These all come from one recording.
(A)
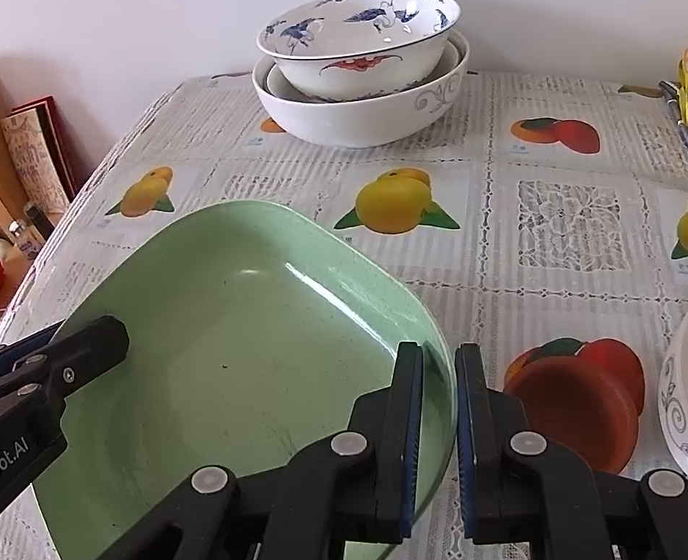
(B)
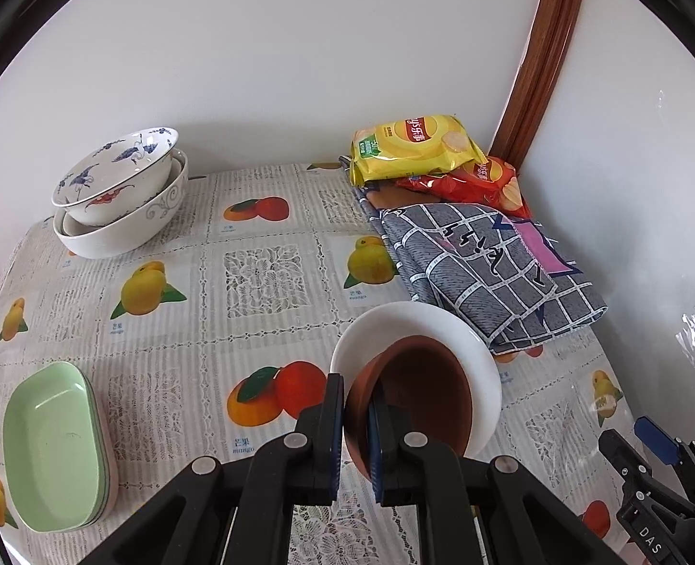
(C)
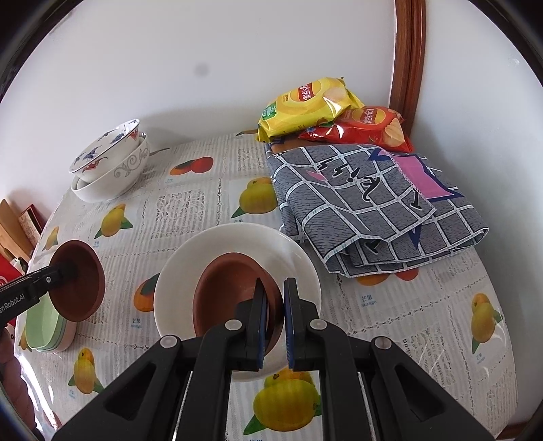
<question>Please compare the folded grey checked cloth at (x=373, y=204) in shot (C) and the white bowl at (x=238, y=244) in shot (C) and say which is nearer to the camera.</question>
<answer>the white bowl</answer>
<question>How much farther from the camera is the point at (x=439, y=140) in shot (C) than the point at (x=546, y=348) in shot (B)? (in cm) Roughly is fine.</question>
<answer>6 cm</answer>
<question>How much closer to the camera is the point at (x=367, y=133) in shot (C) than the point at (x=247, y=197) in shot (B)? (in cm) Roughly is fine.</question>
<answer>8 cm</answer>
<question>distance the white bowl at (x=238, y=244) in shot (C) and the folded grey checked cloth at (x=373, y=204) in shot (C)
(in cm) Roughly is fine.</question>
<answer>16 cm</answer>
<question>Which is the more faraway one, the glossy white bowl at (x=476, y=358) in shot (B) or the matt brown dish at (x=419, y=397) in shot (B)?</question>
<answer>the glossy white bowl</answer>
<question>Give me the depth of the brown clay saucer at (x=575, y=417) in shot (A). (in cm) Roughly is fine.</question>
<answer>20 cm</answer>
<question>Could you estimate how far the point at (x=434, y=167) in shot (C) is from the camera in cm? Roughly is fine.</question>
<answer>25 cm</answer>
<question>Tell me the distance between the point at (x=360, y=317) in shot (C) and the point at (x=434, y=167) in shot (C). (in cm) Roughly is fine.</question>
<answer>26 cm</answer>
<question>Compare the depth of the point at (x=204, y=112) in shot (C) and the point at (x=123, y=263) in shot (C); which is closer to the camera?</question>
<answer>the point at (x=123, y=263) in shot (C)</answer>
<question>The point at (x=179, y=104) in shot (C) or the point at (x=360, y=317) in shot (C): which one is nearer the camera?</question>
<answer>the point at (x=360, y=317) in shot (C)</answer>
